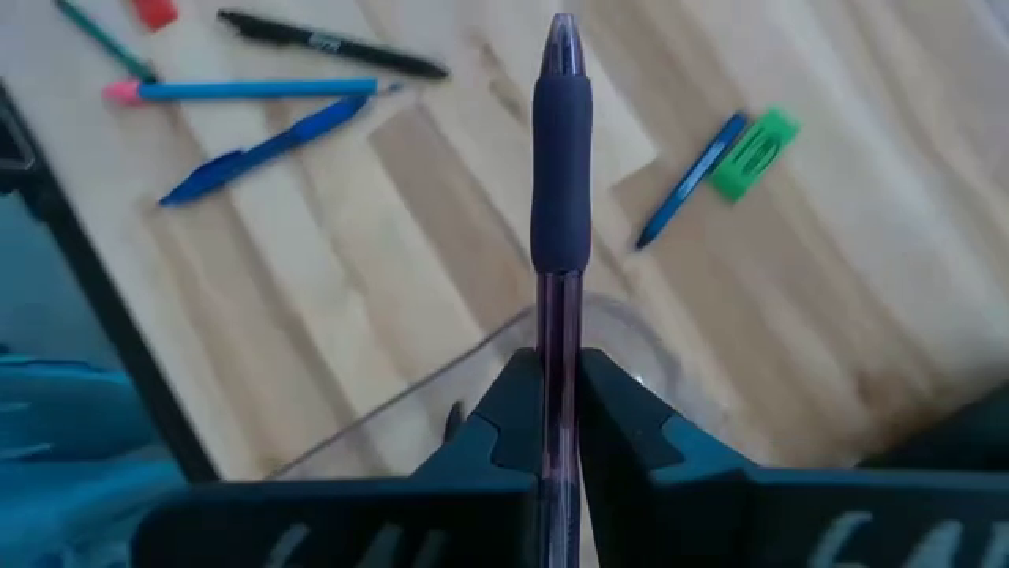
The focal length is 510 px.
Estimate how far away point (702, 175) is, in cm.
26.9
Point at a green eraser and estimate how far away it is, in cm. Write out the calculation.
Position in the image: (754, 152)
Edges: (720, 193), (787, 115)
Apparent span = √((787 - 720)² + (193 - 115)²) = 103 px
Actual span ≈ 5.1 cm
Distance from the camera = focal length × actual span / apparent span = 510 × 5.1 / 103 = 25.3 cm
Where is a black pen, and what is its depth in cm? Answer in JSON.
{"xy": [275, 32], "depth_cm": 30.0}
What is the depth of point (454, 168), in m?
0.290
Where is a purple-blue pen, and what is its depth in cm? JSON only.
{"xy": [562, 100], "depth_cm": 9.3}
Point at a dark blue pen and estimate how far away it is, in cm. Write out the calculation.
Position in the image: (719, 144)
Edges: (637, 246), (745, 114)
Apparent span = √((745 - 637)² + (246 - 114)²) = 171 px
Actual span ≈ 8.8 cm
Distance from the camera = focal length × actual span / apparent span = 510 × 8.8 / 171 = 26.2 cm
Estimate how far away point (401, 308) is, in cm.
29.3
